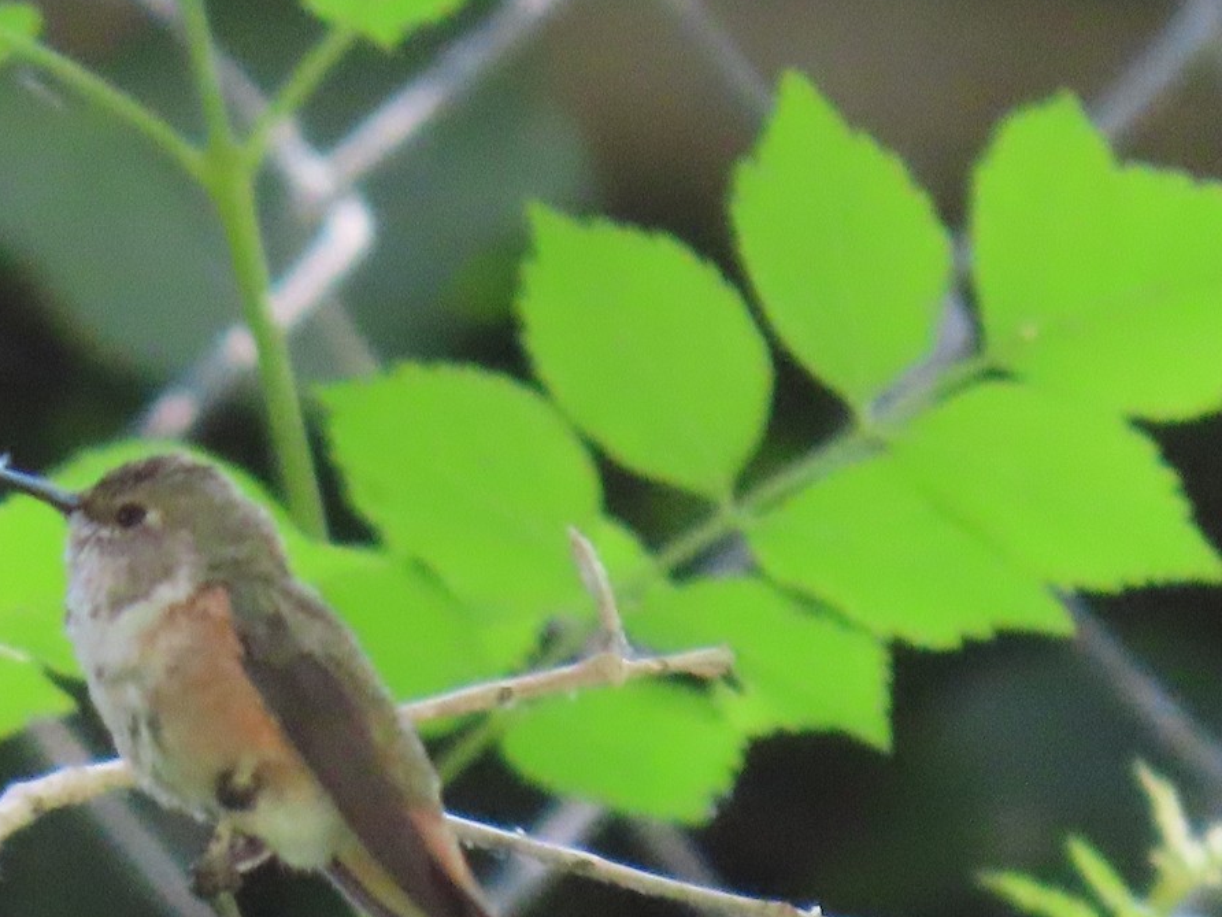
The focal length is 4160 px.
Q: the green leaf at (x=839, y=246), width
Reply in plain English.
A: Maybe 2.0 cm.
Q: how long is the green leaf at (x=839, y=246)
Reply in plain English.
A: Looks like 3.2 cm.
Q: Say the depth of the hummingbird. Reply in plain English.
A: That's 42.8 cm.
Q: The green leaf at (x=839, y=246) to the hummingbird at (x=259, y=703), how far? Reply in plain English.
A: Around 7.6 cm, point to point.
